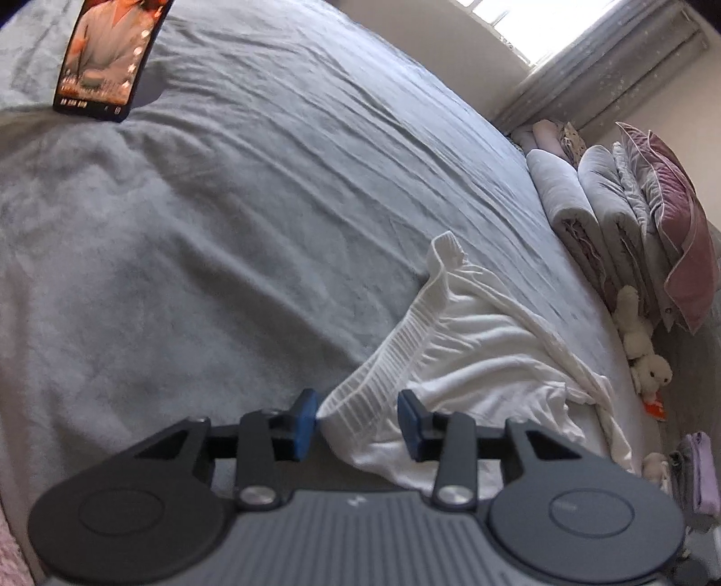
Question: Determine whether the bed at <225, 203> or the white garment at <473, 356> is closer to the camera.
Answer: the bed

Question: I'm wondering how far the spot at pixel <219, 197> is from the white garment at <473, 356>. Give it in centimeters.
Answer: 20.9 centimeters

Question: farther from camera: the spot at pixel <115, 492> than the spot at pixel <295, 226>?
Answer: no

Question: Depth to the spot at pixel <261, 297>, please. Give it in centimeters.
Answer: 17.2 centimeters

Question: Compute the norm of the vector from the bed at <225, 203> to the spot at pixel <115, 492>. Give it in centimeters.
Answer: 17.7 centimeters

Question: How far apart are the spot at pixel <261, 297> and the spot at pixel <314, 85> in real space, point to point, in centimeters?
Answer: 36.1 centimeters

Question: Camera-to-spot at pixel <547, 413> range, in centimeters?
Answer: 28.1 centimeters

Question: Is the spot at pixel <314, 85> more in the foreground than the spot at pixel <219, 197>?
Answer: no

